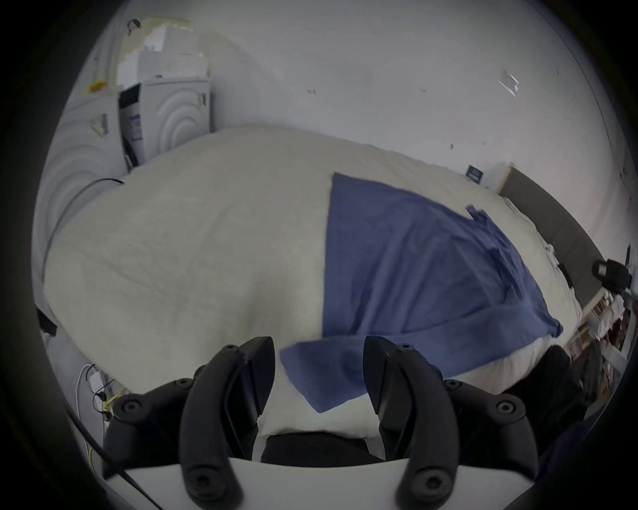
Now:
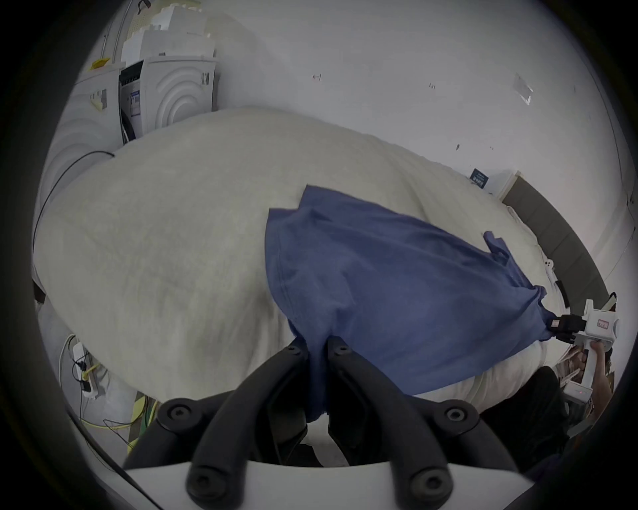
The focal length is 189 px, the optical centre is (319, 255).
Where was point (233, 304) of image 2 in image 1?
[297, 325]
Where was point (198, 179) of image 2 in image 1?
[225, 206]
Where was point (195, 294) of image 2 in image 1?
[257, 320]
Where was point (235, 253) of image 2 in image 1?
[286, 278]
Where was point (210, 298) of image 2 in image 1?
[274, 322]
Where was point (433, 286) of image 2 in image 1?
[452, 287]
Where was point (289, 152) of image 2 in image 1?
[303, 172]
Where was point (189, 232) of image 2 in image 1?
[234, 261]
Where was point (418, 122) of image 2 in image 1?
[412, 126]
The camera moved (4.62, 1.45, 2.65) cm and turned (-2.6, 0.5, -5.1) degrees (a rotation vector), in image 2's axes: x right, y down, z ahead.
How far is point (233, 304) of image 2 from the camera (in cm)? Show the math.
Match in image 1: (297, 325)
Lens distortion: too large to triangulate
Depth ≈ 14.9 cm
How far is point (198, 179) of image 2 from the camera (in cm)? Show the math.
Match in image 1: (225, 206)
Lens distortion: too large to triangulate
Depth ≈ 24.9 cm
